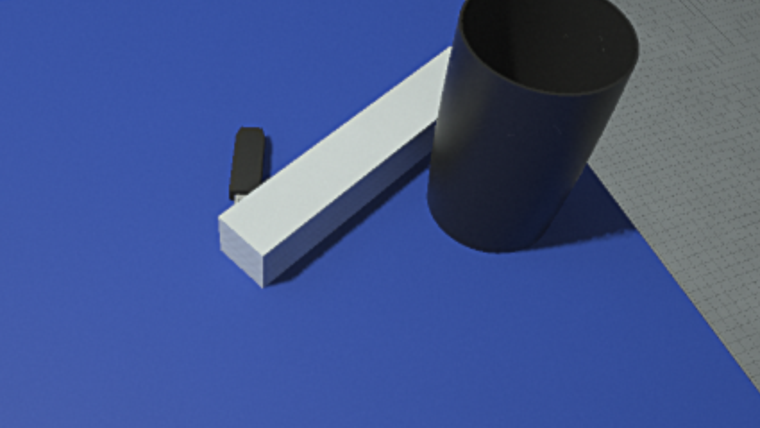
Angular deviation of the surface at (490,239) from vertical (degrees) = 5 deg
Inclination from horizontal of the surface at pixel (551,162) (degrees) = 89 deg
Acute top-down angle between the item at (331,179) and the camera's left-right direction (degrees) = 48 deg
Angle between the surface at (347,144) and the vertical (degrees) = 90 deg
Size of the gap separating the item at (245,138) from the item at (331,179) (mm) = 5 millimetres
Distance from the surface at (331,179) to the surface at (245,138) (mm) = 56 millimetres
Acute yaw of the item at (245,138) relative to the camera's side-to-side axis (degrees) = 89 deg
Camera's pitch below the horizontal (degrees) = 53 deg
